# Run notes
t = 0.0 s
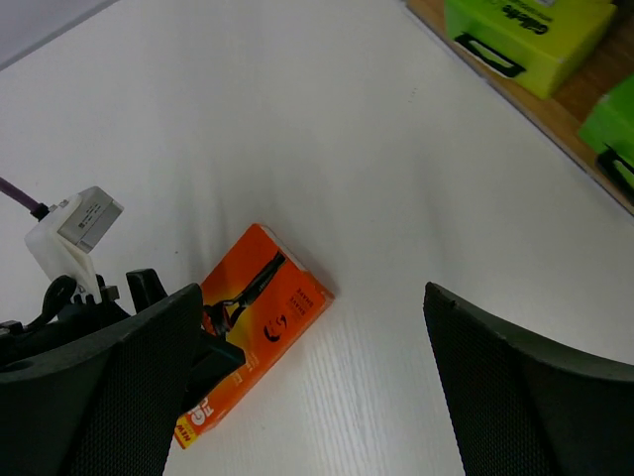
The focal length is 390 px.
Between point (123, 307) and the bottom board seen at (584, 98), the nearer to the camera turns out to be the bottom board seen at (584, 98).
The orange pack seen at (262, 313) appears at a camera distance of 13.4 inches.
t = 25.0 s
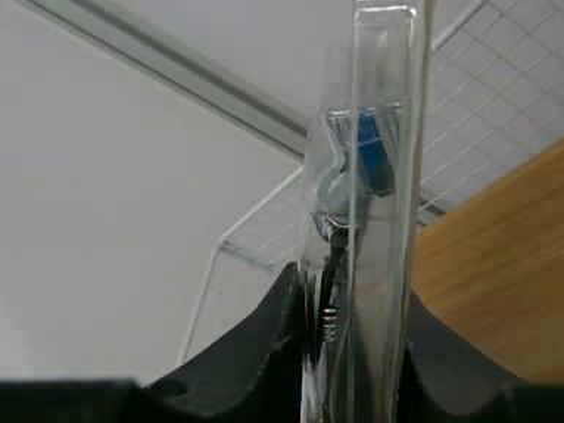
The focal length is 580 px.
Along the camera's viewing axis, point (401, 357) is 3.7 inches out.
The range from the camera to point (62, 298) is 17.4 inches.
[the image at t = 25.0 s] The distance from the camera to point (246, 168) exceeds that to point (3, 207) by 2.8 inches.
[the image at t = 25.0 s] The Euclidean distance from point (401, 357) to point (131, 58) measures 16.6 inches.
